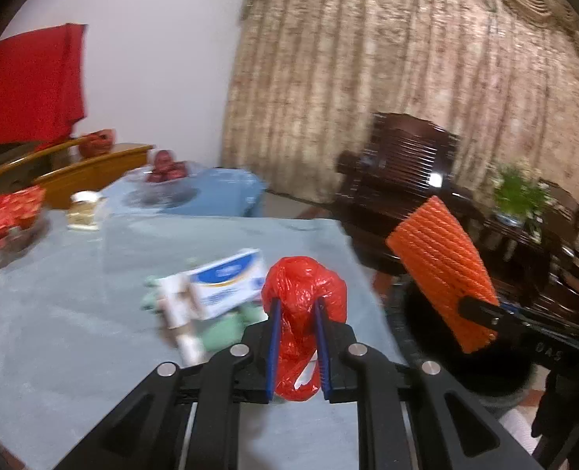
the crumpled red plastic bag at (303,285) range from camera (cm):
12.3
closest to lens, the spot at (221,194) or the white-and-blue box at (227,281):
white-and-blue box at (227,281)
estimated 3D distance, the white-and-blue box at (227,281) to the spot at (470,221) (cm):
204.5
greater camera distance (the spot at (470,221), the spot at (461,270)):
spot at (470,221)
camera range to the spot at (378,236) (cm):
130.1
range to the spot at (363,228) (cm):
133.3
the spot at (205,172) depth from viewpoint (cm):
97.5
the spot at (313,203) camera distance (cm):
230.4
